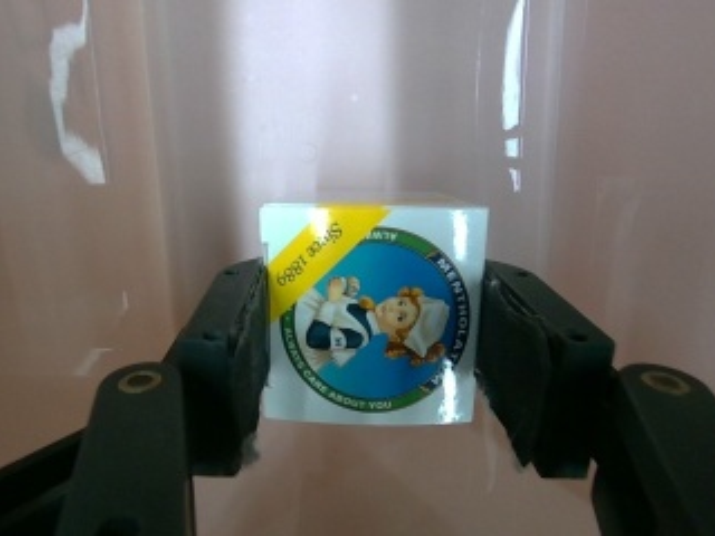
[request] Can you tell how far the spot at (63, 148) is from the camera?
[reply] 17.1 cm
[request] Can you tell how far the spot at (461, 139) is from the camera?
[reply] 17.6 cm
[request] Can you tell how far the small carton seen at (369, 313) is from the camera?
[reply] 8.5 cm
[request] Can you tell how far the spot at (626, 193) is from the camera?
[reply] 18.4 cm
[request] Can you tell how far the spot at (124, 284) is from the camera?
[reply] 18.4 cm
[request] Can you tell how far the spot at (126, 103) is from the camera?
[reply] 16.8 cm
